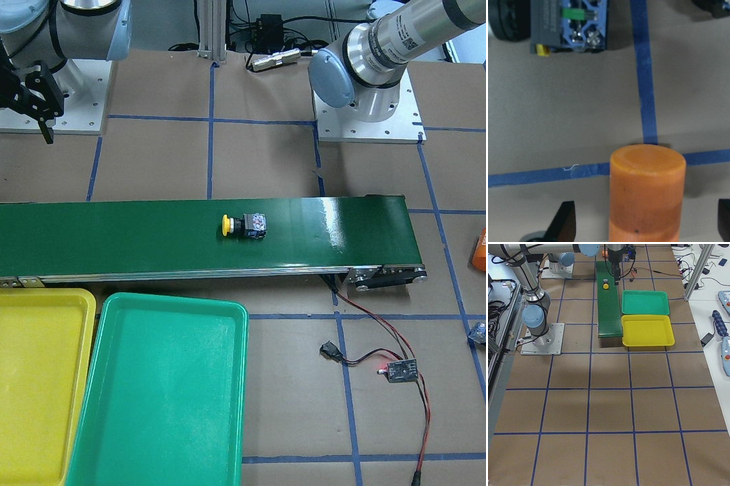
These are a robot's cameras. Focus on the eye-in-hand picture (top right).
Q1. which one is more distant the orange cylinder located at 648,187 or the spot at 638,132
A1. The spot at 638,132.

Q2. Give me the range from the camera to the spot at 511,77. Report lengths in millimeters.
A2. 167 millimeters.

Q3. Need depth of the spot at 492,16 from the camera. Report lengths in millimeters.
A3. 135 millimeters.

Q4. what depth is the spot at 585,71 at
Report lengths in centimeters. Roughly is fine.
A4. 16 centimeters.

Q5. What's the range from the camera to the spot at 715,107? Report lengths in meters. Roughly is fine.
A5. 0.16 meters.

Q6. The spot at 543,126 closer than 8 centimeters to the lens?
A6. No.

